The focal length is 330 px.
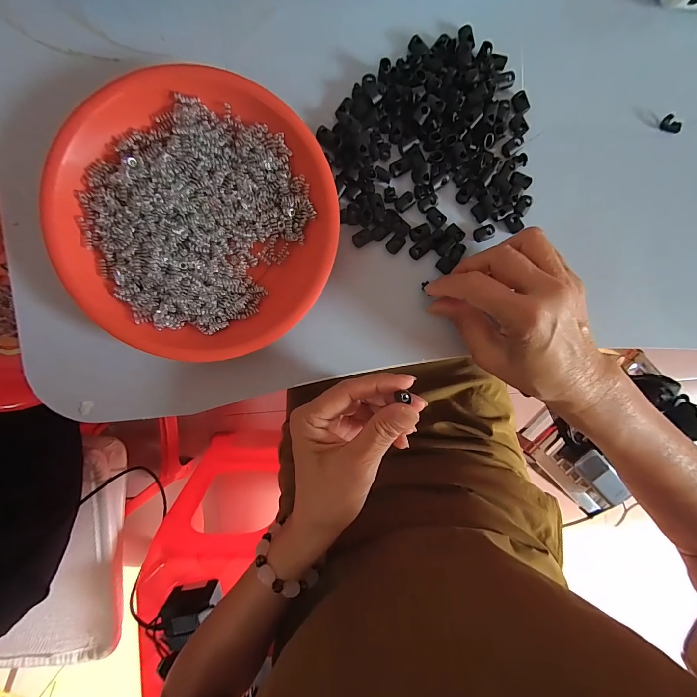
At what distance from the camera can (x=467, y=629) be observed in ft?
0.633

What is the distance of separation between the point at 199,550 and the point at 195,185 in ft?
1.850

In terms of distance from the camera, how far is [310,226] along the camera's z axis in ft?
0.811

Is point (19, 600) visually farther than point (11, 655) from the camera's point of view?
No

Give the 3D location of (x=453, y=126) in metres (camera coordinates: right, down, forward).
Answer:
(0.080, -0.169, 0.251)

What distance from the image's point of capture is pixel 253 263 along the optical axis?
0.255 meters

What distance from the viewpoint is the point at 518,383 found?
0.234 meters

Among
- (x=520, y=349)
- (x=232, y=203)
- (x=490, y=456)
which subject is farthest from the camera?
(x=490, y=456)

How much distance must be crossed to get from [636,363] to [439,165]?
2.212ft

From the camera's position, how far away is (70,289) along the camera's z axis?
0.740 ft

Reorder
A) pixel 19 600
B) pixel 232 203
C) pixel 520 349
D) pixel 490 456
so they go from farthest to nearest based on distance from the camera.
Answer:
pixel 19 600
pixel 490 456
pixel 232 203
pixel 520 349

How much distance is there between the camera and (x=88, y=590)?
535mm

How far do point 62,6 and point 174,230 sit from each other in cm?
17.4

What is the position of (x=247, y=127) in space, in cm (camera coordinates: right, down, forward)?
(-7.3, -16.0, 23.9)

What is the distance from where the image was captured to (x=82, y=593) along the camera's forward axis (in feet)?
1.751

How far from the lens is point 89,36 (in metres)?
0.237

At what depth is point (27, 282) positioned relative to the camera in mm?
246

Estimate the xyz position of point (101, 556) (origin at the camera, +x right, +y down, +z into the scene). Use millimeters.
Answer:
(-401, 338, 536)

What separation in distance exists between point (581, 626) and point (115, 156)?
1.356 feet

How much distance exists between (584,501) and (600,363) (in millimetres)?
630

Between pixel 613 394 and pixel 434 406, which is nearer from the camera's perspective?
pixel 613 394

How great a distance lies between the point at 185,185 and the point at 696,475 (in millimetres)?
427

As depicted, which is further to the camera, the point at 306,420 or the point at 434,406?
the point at 434,406
